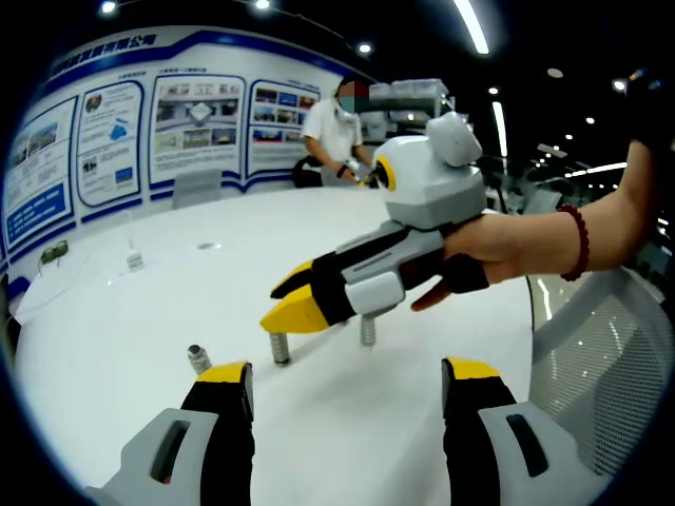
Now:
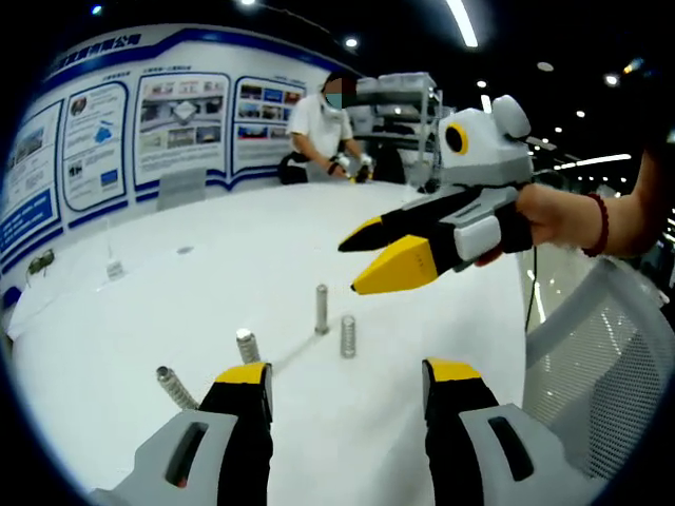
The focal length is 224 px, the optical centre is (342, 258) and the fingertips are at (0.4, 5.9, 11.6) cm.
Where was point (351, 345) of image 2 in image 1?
[371, 334]
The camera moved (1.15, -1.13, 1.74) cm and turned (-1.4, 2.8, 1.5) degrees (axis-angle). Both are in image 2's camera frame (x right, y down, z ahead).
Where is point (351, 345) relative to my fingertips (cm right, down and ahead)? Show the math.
Same point in image 1: (371, 334)
Lens distortion: small
With the camera's turn undone = (371, 334) rotated by (1.4, -2.8, -1.5) degrees = (362, 327)
Disparity in y = 327 - 345 = -18 px
Pixels from centre = 327 - 258 = 69 px
Depth = (focal length * move down - pixels from centre * move ahead) / disparity = (224 * (-1.13) - 69 * 1.74) / (-18) = (-253.12 - 120.06) / (-18) = -373.18 / (-18) = 20.7 cm
Right of the camera: about 0.9 cm
Down from the camera: about 8.5 cm
Offset = (right, down, depth) - fingertips = (0.9, 8.5, 20.7) - (0.4, 5.9, 11.6) = (0.5, 2.6, 9.1) cm
Is that point where the fingertips would close? no
